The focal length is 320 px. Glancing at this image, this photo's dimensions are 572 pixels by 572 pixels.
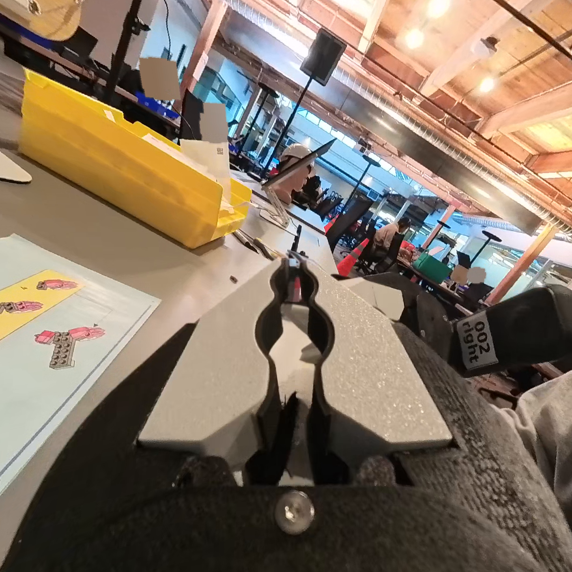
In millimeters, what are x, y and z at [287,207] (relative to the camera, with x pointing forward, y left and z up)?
(2096, -18, 502)

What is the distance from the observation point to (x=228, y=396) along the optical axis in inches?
2.89

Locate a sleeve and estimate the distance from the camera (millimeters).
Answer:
[559,430], 305 millimeters

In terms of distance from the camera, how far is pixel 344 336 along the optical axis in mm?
90

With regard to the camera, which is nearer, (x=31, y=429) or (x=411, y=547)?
(x=411, y=547)

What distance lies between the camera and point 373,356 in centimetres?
8.3

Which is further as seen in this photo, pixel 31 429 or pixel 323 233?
pixel 323 233

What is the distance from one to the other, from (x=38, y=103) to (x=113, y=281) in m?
0.311

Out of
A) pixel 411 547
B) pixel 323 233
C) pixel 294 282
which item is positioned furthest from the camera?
pixel 323 233

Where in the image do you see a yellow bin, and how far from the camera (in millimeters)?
(116, 159), 438 millimeters

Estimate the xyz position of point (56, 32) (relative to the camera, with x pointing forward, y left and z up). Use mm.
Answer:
(398, 268, 296)

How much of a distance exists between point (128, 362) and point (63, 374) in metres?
0.038

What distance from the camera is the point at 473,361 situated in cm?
23.0

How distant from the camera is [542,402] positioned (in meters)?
0.340

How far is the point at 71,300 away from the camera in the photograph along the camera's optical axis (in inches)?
9.34

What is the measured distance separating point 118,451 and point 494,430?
0.077 metres

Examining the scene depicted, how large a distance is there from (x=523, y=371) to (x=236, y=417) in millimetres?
4256

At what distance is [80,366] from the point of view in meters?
0.191

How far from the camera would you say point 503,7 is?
299.9 centimetres

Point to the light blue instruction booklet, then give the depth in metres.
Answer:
[22,348], 0.182 metres
